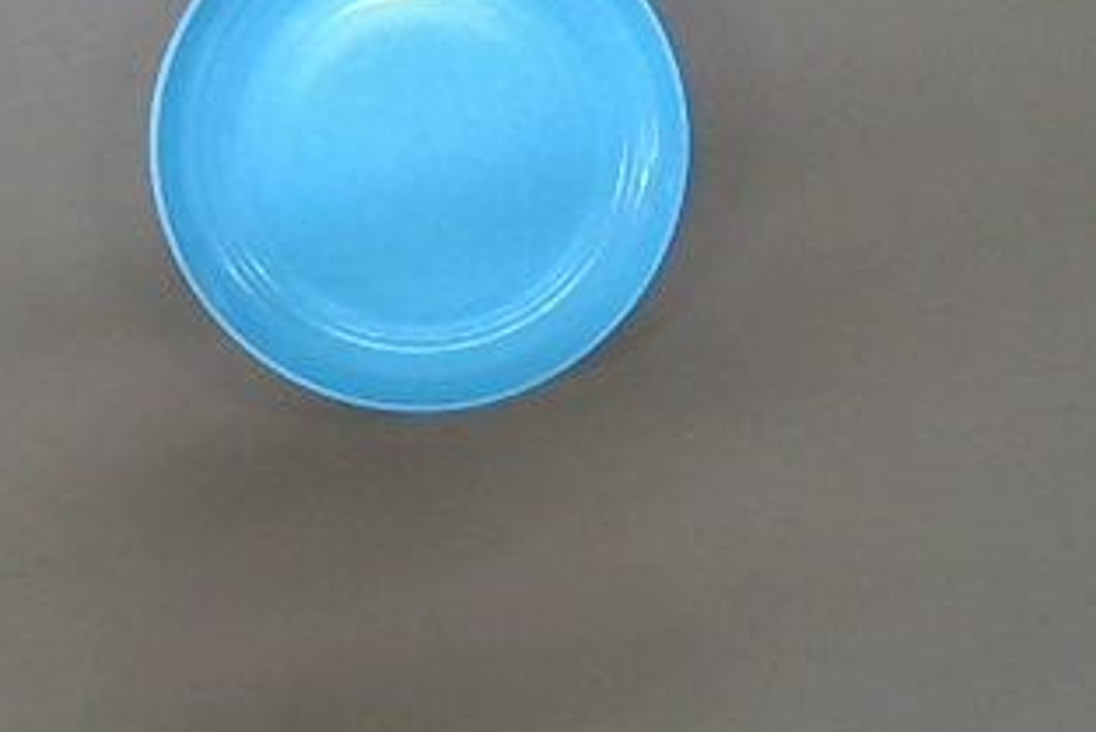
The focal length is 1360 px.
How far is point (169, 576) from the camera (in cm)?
56.4
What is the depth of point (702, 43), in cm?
51.5
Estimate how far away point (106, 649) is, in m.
0.572
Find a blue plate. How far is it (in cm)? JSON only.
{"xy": [418, 124], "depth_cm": 51.3}
